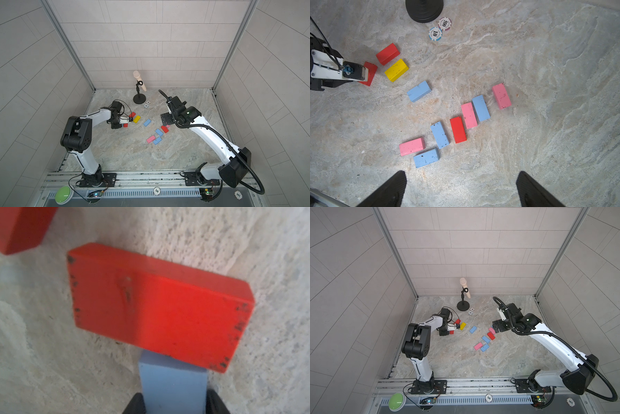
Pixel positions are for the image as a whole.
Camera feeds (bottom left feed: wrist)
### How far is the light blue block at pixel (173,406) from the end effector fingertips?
1.5 centimeters

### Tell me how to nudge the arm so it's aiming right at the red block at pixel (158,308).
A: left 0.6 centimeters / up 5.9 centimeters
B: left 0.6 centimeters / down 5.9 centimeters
A

